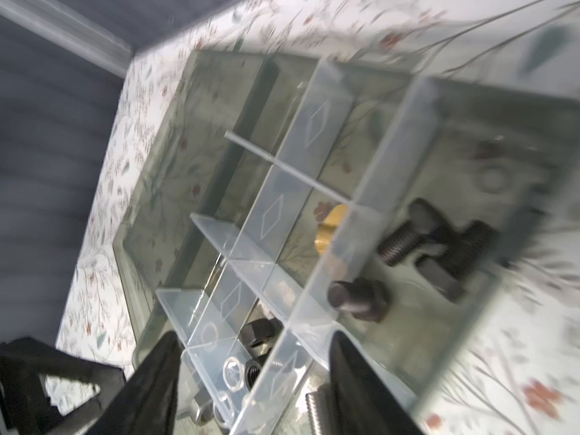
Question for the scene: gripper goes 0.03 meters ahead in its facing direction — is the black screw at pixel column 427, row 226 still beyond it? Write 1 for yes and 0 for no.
1

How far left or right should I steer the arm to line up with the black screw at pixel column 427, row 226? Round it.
Should be 9 centimeters to the right.

